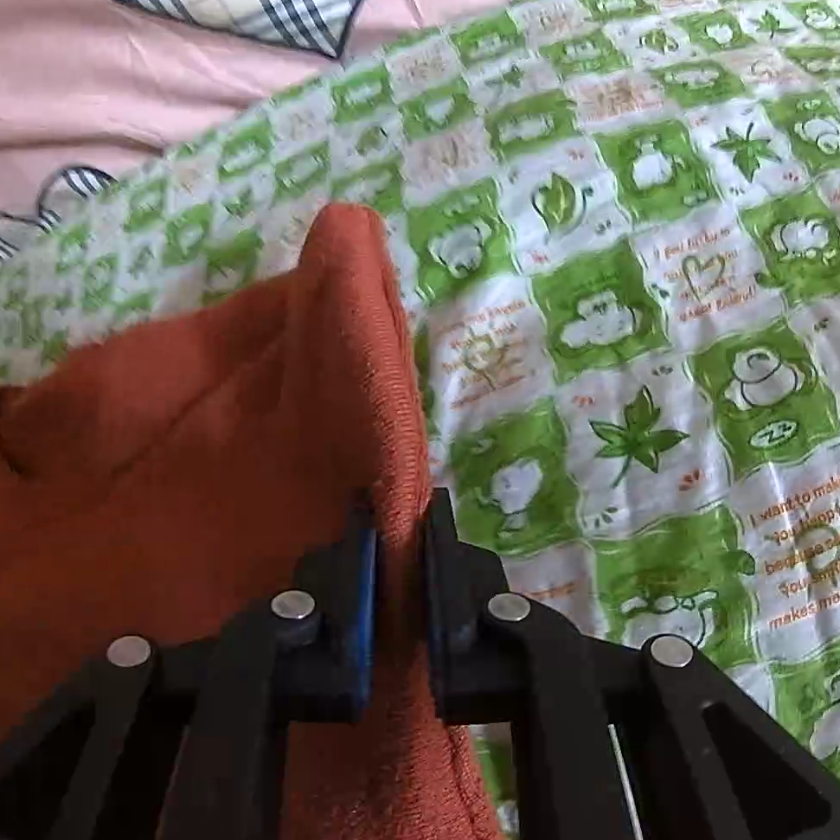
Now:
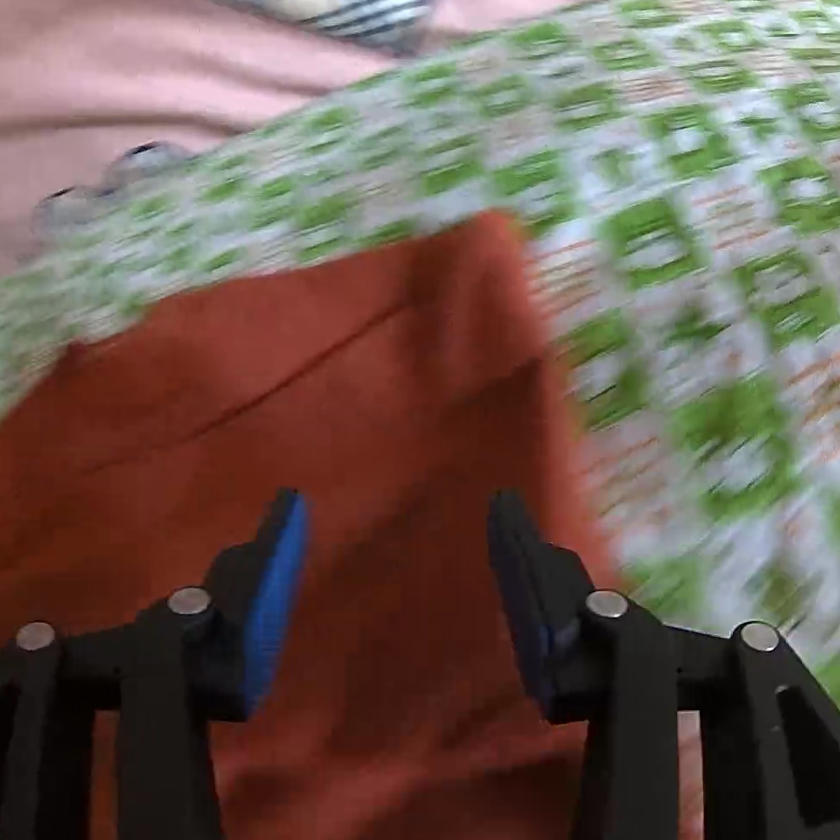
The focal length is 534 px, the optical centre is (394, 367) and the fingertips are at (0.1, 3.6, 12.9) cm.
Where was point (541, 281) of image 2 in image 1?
[462, 353]
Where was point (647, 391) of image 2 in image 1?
[579, 514]
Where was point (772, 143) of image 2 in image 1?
[762, 172]
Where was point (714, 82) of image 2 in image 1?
[693, 90]
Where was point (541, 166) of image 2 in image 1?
[475, 201]
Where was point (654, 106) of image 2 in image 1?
[616, 123]
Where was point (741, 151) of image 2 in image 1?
[723, 183]
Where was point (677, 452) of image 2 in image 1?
[608, 597]
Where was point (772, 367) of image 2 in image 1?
[744, 496]
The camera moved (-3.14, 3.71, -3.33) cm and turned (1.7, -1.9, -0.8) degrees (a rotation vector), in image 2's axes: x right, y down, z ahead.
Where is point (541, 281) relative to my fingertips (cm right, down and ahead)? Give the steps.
Same point in image 1: (462, 353)
Lens distortion: small
Corrected for the turn = (462, 353) rotated by (-1.7, 1.9, 0.8) degrees = (480, 370)
Shift in y = 370 - 281 = 89 px
Pixels from centre = 370 - 367 = 3 px
Depth = (focal length * move down - pixels from centre * move ahead) / shift = (534 * 3.71 - 3 * (-3.33)) / 89 = (1981.14 - (-9.99)) / 89 = 1991.13 / 89 = 22.4 cm
Right of the camera ~ 6.4 cm
Down from the camera ~ -3.7 cm
Offset = (right, down, depth) - fingertips = (6.4, -3.7, 22.4) - (0.1, 3.6, 12.9) = (6.3, -7.3, 9.5) cm
If I closed now, would that point be between the fingertips? no
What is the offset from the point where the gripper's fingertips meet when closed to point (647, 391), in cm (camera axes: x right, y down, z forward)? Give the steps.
Same point in image 1: (579, 514)
Lens distortion: large, but it mostly cancels out here
Corrected for the turn = (579, 514) rotated by (-1.7, 1.9, 0.8) degrees = (599, 536)
Shift in y = 536 - 391 = 145 px
Pixels from centre = 536 - 367 = 169 px
Depth = (focal length * move down - pixels from centre * move ahead) / shift = (534 * 3.71 - 169 * (-3.33)) / 145 = (1981.14 - (-562.77)) / 145 = 2543.91 / 145 = 17.5 cm
Right of the camera ~ 9.0 cm
Down from the camera ~ 0.8 cm
Offset = (right, down, depth) - fingertips = (9.0, 0.8, 17.5) - (0.1, 3.6, 12.9) = (8.9, -2.8, 4.6) cm
If I closed now, would that point be between the fingertips? no
